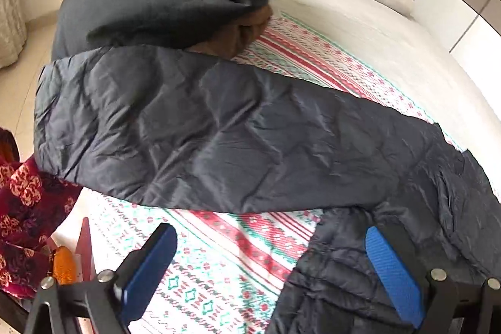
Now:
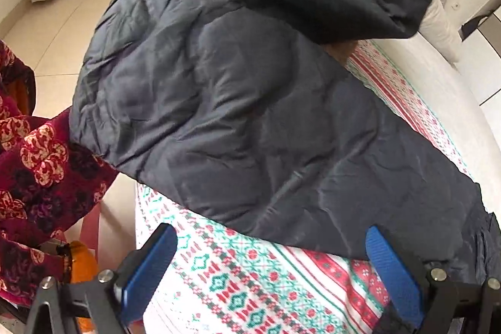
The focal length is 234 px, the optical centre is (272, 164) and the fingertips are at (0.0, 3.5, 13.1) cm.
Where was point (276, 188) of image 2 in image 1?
[159, 166]
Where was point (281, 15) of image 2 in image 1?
[146, 39]
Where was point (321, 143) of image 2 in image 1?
[192, 125]
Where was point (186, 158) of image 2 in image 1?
[96, 161]
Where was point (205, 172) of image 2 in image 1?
[108, 166]
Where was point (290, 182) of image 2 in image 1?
[169, 159]
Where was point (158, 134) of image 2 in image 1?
[80, 150]
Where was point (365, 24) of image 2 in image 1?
[210, 16]
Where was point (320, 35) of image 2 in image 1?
[182, 40]
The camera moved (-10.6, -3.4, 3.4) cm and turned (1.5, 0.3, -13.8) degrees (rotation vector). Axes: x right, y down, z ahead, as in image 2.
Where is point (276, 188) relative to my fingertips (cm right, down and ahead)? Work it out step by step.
In image 1: (159, 166)
Lens distortion: too large to triangulate
Depth ≈ 16.1 cm
Right of the camera = (x - centre x) × depth / focal length = (276 - 272) × 16.1 / 234 = 0.3 cm
Down from the camera = (y - centre y) × depth / focal length = (188 - 164) × 16.1 / 234 = 1.7 cm
From the fingertips = (right, down, depth) - fingertips = (0.3, 1.7, 16.1) - (0.0, 3.5, 13.1) = (0.3, -1.8, 3.0) cm
If I closed now, would that point be between the fingertips? no
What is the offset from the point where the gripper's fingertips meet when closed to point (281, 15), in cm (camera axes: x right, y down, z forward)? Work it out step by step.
In image 1: (146, 39)
Lens distortion: too large to triangulate
Depth ≈ 16.2 cm
Right of the camera ≈ 0.7 cm
Down from the camera ≈ -12.1 cm
From the fingertips = (right, down, depth) - fingertips = (0.7, -12.1, 16.2) - (0.0, 3.5, 13.1) = (0.7, -15.6, 3.1) cm
If I closed now, would that point be between the fingertips? no
